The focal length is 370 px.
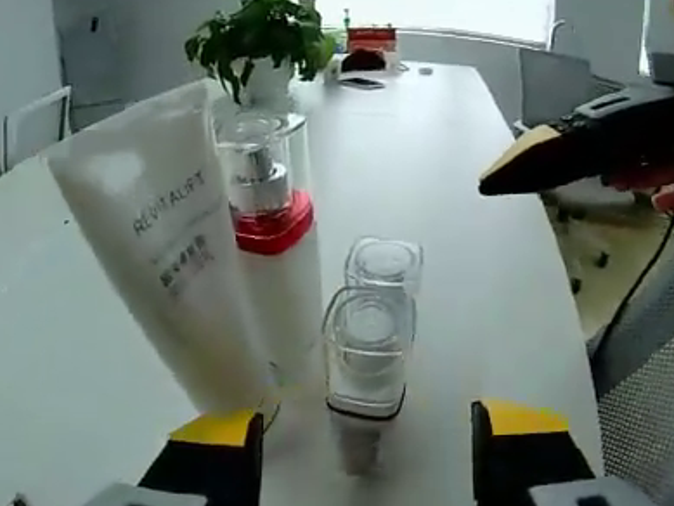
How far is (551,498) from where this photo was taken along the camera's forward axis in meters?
0.05

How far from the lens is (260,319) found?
163 millimetres

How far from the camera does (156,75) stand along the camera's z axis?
2.49 m

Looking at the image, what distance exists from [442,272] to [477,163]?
281mm

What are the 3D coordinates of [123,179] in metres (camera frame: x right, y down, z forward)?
(-0.054, -0.018, 0.080)

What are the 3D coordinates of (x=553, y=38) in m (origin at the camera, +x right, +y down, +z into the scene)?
(1.308, -1.301, 1.667)

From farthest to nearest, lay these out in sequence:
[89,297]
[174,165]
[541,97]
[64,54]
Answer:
1. [64,54]
2. [541,97]
3. [89,297]
4. [174,165]

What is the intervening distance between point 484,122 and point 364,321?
29.77 inches

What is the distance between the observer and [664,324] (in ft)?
0.59

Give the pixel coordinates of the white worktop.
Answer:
(0, 345)

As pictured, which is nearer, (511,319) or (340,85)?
(511,319)

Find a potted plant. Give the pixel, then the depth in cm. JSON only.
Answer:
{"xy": [257, 33], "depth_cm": 74.3}

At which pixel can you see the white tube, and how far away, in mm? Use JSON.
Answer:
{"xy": [177, 259], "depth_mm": 101}

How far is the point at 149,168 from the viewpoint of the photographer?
88 mm

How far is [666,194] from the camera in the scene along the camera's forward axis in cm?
14.6

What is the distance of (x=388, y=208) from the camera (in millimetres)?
414

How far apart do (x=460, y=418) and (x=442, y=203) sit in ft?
0.91

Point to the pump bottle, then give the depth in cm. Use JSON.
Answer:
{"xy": [264, 233], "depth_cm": 14.5}

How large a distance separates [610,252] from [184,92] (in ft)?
6.83

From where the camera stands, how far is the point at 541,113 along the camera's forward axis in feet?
4.36

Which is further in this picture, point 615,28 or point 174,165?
point 615,28
